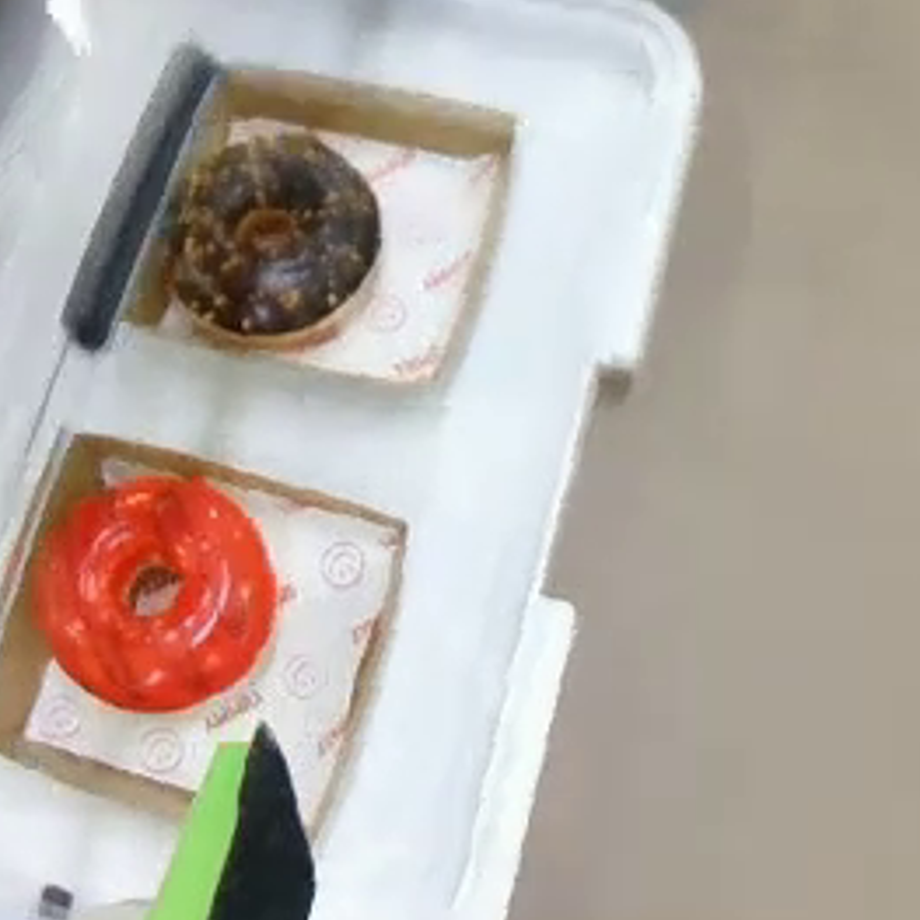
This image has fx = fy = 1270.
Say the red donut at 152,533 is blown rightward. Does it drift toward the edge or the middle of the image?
the middle
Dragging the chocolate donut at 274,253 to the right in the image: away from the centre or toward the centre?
toward the centre
